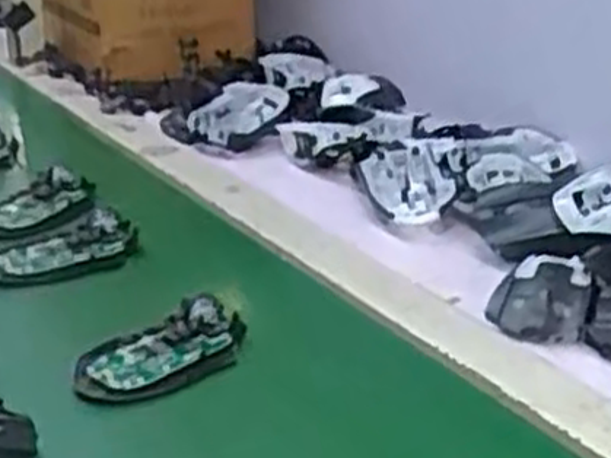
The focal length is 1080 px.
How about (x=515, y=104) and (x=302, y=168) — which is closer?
(x=302, y=168)

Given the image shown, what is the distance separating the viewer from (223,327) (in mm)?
731

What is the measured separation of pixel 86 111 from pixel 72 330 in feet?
1.726

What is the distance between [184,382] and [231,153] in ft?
1.389

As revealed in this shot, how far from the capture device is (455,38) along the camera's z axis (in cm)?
122.0

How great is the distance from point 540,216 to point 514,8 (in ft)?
1.398

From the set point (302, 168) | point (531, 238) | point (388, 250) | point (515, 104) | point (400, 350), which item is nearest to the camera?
point (400, 350)

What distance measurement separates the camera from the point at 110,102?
3.959 ft

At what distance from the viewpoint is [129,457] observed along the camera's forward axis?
0.625 meters

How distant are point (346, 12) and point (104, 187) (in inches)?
17.43

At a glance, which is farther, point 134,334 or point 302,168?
point 302,168

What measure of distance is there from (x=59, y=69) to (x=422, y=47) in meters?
0.457

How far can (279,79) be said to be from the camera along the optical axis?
1.186 meters

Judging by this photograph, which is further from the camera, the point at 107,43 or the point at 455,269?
the point at 107,43

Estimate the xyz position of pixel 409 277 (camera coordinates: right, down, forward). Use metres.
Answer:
(0.079, 0.037, 0.815)

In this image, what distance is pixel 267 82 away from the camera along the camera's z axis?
1.176 m

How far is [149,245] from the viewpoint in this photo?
884 millimetres

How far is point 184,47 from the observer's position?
1.260 metres

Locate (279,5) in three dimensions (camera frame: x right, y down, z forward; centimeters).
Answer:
(-3.1, -27.5, 134.0)

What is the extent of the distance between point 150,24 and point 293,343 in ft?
2.084

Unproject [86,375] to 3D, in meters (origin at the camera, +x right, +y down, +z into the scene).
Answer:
(-0.135, 0.091, 0.683)

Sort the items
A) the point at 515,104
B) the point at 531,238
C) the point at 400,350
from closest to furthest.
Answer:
1. the point at 400,350
2. the point at 531,238
3. the point at 515,104

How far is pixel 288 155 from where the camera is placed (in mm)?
1046
